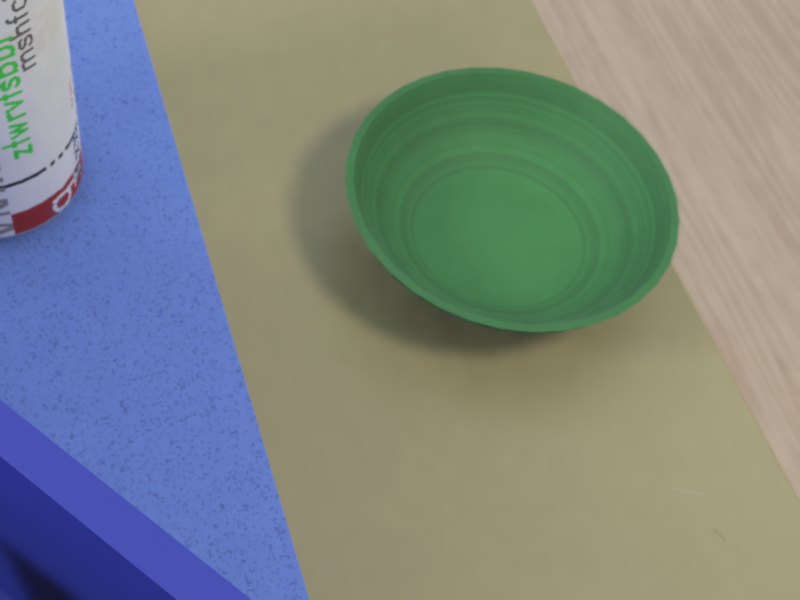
Question: For a two-finger grasp, how wide is the bowl?
Answer: I'd say 4.8 inches.

Question: depth from camera for the bowl
Answer: Looks like 18.1 inches.

